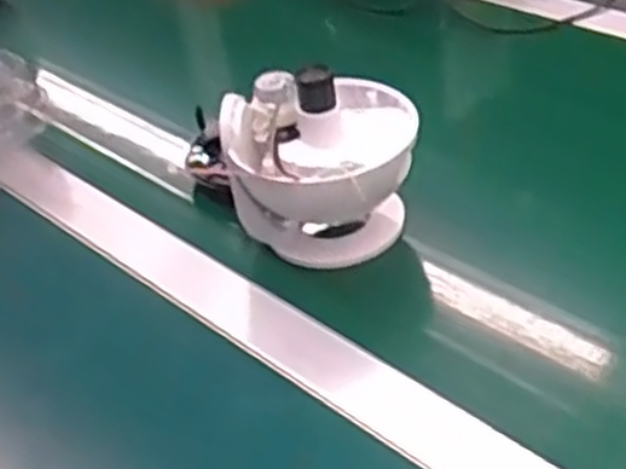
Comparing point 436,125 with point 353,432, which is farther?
point 436,125

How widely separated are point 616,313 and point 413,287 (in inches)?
19.88

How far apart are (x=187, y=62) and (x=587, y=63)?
66.9 cm

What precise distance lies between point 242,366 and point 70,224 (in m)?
0.30

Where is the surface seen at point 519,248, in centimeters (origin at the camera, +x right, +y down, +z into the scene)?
(24.4, 1.6, 110.7)

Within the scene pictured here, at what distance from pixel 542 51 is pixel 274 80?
1.623 feet

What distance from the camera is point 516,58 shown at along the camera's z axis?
1013mm

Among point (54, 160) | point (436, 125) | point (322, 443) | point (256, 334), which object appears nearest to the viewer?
point (322, 443)

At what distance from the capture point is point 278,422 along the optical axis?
497 millimetres

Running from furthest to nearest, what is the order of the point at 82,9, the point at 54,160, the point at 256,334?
the point at 82,9 → the point at 54,160 → the point at 256,334

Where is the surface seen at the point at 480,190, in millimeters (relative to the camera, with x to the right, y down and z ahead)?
(192, -51, 1075)

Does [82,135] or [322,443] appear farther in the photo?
[82,135]

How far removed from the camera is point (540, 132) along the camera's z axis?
1047 mm

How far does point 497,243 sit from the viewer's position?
3.615 feet

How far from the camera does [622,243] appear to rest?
1.07 metres

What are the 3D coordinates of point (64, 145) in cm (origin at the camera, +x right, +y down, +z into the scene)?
(-20.1, -7.2, 78.7)

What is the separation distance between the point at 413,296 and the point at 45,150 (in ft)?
1.07

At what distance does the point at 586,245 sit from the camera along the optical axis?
3.556 feet

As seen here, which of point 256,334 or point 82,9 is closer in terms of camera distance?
point 256,334

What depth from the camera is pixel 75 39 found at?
4.247 ft

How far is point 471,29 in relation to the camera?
3.226ft

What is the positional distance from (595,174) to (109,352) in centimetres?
69.8

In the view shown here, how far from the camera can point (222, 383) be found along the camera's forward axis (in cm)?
51.6
